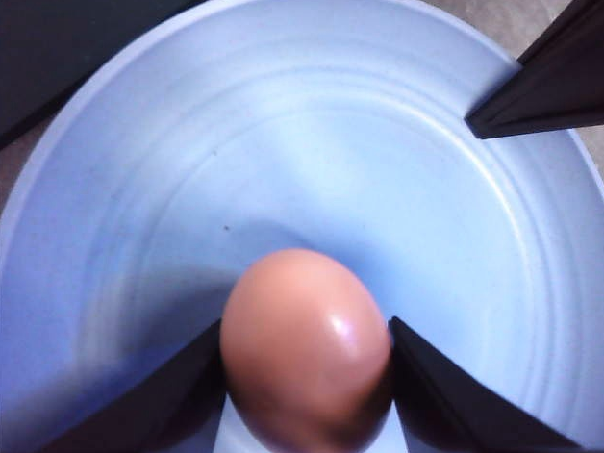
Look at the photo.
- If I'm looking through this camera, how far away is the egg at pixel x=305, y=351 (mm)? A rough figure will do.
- 93mm.
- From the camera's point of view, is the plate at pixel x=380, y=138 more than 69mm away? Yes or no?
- Yes.
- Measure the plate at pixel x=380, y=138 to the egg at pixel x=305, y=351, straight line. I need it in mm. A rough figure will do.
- 94mm.
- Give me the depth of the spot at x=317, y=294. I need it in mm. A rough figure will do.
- 99mm.
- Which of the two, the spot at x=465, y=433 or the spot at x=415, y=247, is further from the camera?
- The spot at x=415, y=247.
